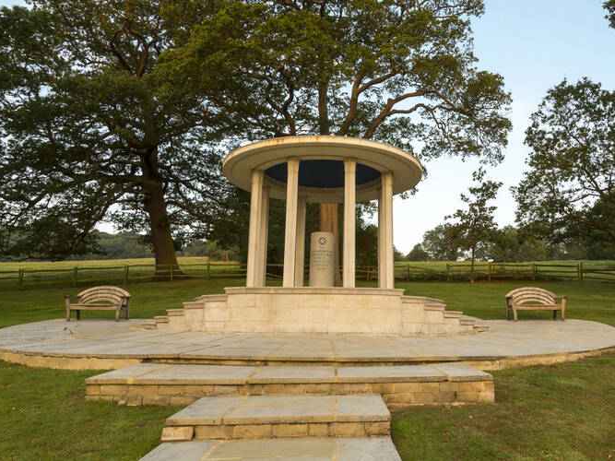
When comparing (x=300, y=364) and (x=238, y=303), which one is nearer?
(x=300, y=364)

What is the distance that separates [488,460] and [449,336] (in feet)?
18.7

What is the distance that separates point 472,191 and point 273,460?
31297 mm

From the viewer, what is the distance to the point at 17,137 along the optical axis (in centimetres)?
2297

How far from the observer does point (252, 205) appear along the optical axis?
1125 cm

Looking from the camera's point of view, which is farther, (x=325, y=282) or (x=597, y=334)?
(x=325, y=282)

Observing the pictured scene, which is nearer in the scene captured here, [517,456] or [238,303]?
[517,456]

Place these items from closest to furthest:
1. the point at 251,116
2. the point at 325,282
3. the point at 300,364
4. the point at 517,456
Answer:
the point at 517,456, the point at 300,364, the point at 325,282, the point at 251,116

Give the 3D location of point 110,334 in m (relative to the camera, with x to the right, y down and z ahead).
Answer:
(-4.48, 2.36, 9.11)

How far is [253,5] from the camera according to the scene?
59.1 ft

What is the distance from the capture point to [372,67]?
62.0 feet

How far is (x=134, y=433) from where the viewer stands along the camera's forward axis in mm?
3943

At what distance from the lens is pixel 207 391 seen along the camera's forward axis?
4739 millimetres

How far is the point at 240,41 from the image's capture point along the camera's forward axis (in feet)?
56.4

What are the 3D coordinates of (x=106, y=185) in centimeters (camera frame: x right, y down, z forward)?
(-1210, -270, 2414)

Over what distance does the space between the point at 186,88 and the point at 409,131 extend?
43.6ft

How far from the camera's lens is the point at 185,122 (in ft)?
85.9

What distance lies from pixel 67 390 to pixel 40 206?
2272cm

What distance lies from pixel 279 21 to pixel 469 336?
14.8 m

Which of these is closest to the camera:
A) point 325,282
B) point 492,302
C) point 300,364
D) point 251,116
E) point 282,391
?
point 282,391

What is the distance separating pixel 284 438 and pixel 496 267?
3390 cm

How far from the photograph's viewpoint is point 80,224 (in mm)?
23835

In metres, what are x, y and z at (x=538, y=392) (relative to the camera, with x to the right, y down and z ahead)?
(2.88, 2.02, 4.93)
